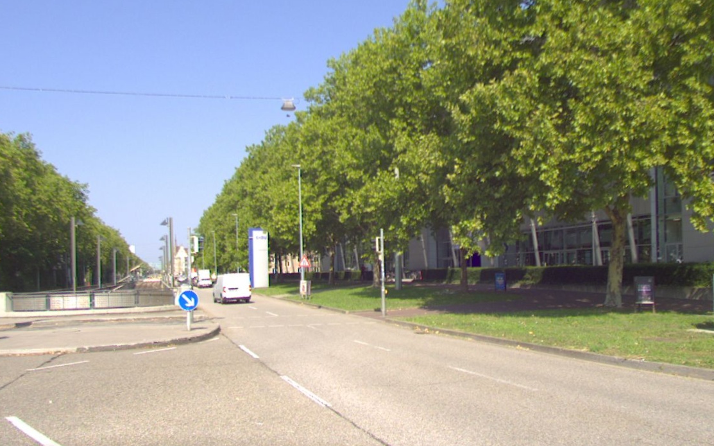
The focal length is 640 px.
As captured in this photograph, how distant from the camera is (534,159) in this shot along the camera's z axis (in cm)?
1786

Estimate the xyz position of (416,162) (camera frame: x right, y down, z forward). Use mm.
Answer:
(2705, -2631, 29246)

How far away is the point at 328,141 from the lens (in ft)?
148

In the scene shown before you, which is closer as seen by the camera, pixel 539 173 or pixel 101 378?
pixel 101 378

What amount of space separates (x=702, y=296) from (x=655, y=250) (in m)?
19.4

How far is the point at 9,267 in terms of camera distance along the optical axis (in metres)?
77.4

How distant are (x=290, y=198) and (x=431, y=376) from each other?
118ft

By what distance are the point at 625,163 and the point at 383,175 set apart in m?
15.9

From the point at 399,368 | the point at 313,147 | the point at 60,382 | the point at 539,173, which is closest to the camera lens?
the point at 60,382

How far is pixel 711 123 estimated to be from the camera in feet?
54.7

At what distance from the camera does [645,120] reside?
1637 centimetres

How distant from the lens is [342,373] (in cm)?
1120

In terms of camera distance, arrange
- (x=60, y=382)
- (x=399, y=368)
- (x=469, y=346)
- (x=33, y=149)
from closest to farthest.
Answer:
(x=60, y=382)
(x=399, y=368)
(x=469, y=346)
(x=33, y=149)

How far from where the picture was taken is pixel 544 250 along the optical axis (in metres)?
62.1

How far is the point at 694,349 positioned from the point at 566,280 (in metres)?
26.1

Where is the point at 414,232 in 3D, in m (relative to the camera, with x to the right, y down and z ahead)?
(3.28, 0.55, 36.05)

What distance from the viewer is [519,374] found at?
10.8m

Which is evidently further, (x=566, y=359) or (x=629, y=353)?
(x=566, y=359)

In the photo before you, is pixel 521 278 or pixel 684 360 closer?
pixel 684 360

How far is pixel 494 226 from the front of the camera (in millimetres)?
21690

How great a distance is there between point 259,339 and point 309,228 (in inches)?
1024

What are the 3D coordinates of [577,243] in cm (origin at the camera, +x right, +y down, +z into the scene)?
(1992, 183, 5716)

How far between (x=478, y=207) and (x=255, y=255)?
45.7 meters
